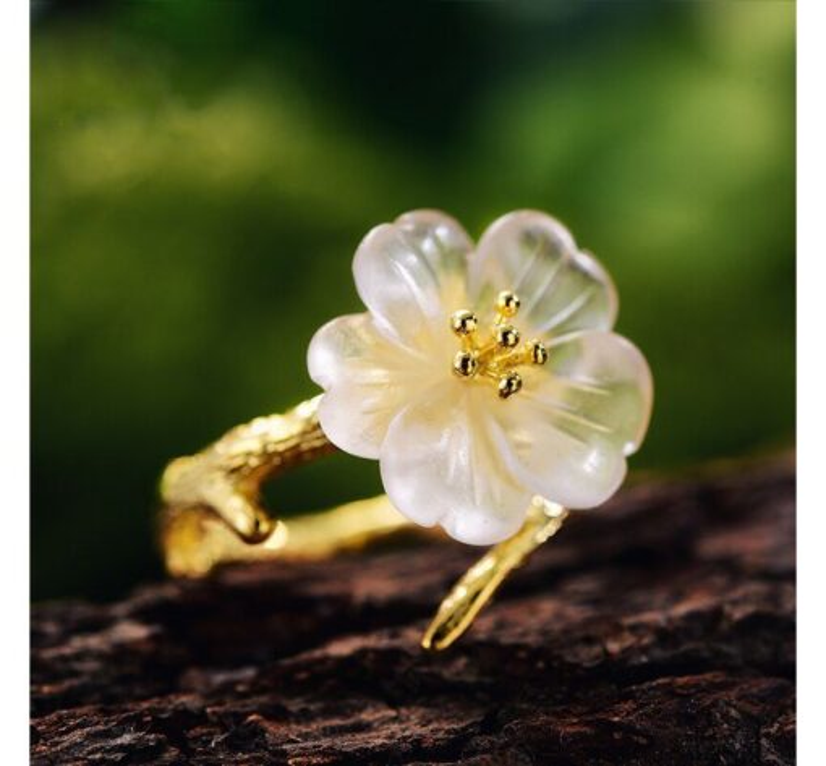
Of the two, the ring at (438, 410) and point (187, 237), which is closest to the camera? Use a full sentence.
Weighing the ring at (438, 410) against point (187, 237) for camera distance, the nearer is the ring at (438, 410).
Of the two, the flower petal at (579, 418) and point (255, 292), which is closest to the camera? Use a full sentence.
Weighing the flower petal at (579, 418) against point (255, 292) for camera distance, the nearer is the flower petal at (579, 418).
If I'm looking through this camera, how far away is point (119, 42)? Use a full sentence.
The estimated depth of point (119, 42) from the camera is 0.099 meters.
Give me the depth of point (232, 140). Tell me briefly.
The distance from the camera to point (232, 140) is 0.102 meters.
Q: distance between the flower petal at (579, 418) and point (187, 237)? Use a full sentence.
The Euclidean distance from the flower petal at (579, 418) to point (187, 237) measures 0.038 meters.
